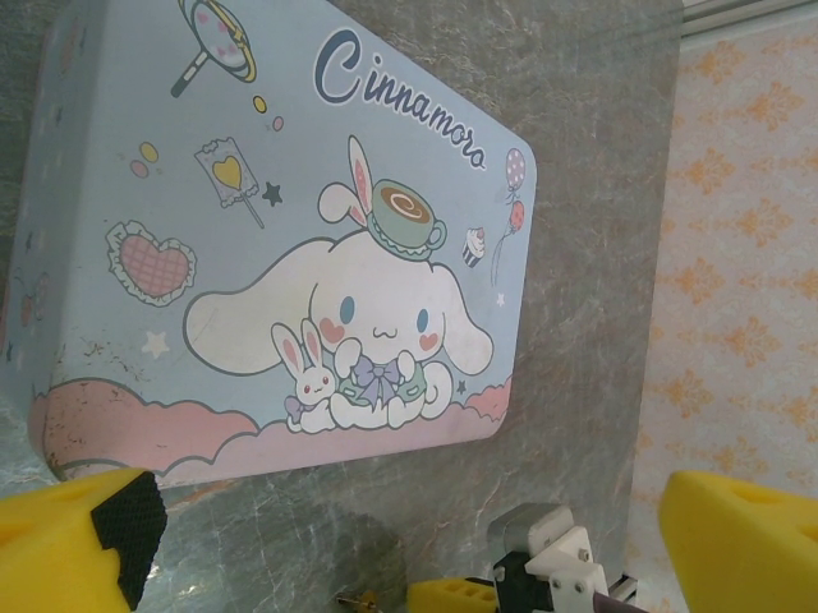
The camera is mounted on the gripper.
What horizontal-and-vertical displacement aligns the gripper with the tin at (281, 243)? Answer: 3.4cm to the left / 3.0cm up
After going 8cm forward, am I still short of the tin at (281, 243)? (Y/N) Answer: N
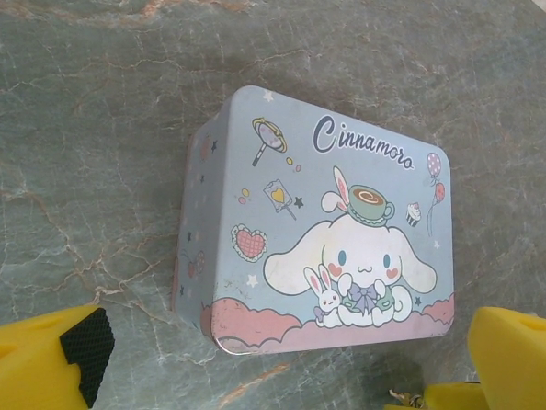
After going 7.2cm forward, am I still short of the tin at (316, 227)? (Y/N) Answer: Y
